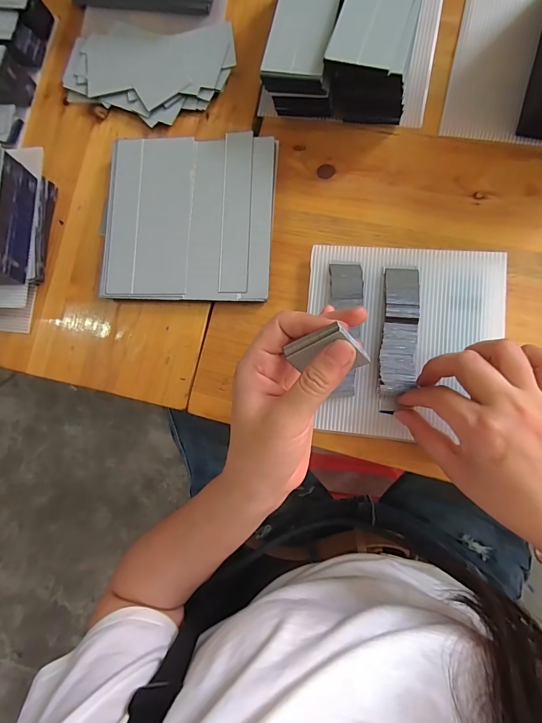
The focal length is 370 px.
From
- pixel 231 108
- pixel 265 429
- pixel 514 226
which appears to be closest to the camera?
pixel 265 429

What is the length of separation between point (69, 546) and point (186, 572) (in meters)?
1.115

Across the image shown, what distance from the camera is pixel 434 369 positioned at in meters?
0.269

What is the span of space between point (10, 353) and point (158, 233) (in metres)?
0.190

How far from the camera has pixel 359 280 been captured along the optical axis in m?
0.316

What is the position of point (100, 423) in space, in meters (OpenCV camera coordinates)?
(-0.540, 0.194, 1.182)

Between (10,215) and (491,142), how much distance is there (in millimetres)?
430

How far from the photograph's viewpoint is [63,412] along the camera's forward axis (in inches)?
47.71

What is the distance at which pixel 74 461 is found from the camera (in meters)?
1.186

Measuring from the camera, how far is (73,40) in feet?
1.299

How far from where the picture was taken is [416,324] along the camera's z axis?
0.305 m

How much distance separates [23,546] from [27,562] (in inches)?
2.95

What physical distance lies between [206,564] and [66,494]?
42.19 inches

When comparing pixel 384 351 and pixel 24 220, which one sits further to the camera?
pixel 24 220

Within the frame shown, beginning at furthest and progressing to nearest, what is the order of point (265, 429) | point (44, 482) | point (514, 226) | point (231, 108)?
point (44, 482), point (231, 108), point (514, 226), point (265, 429)

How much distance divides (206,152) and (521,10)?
31.6 cm

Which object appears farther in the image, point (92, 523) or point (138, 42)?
point (92, 523)

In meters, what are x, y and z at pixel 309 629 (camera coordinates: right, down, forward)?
(0.026, 0.180, 0.254)

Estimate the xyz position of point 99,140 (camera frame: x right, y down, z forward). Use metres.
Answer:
(-0.178, -0.230, 0.379)

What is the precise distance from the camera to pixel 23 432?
1219 mm

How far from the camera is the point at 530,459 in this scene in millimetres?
218

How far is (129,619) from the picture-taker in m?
0.305

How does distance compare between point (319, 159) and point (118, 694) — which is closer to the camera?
point (118, 694)
